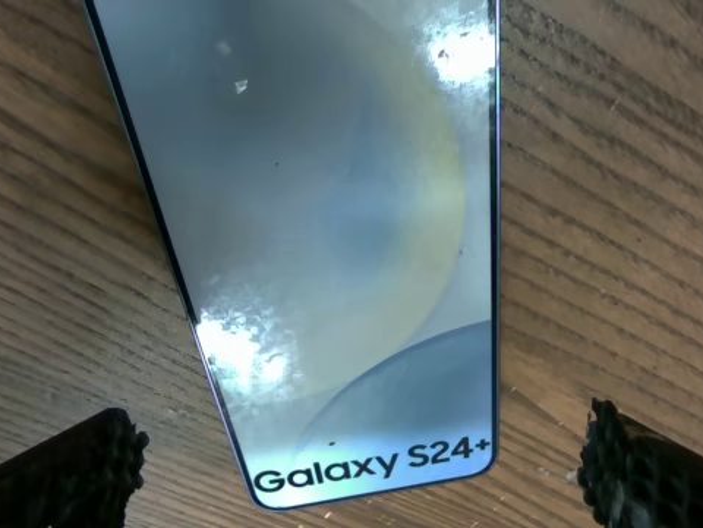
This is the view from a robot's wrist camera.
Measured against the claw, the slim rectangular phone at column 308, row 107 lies left.
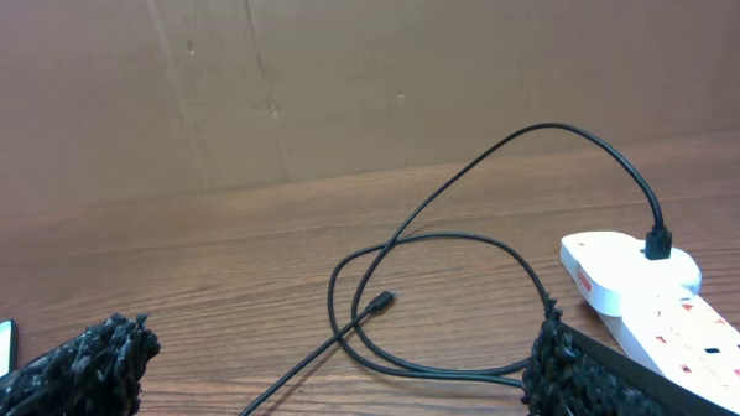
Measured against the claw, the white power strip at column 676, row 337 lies right.
